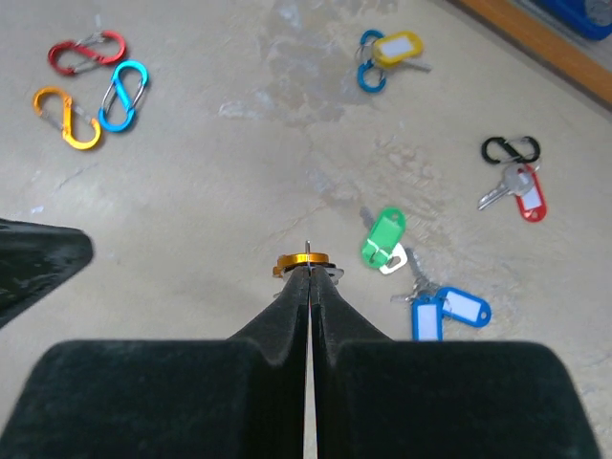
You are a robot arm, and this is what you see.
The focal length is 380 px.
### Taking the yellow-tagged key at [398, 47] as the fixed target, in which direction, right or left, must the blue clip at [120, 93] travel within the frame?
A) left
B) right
B

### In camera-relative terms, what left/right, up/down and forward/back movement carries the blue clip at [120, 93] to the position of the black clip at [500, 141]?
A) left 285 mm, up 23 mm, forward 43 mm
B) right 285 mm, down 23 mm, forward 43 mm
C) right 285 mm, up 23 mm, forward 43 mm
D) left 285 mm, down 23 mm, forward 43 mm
B

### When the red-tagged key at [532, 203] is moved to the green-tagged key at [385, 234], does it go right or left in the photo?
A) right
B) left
B

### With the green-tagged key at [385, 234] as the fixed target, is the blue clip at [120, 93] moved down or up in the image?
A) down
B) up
A

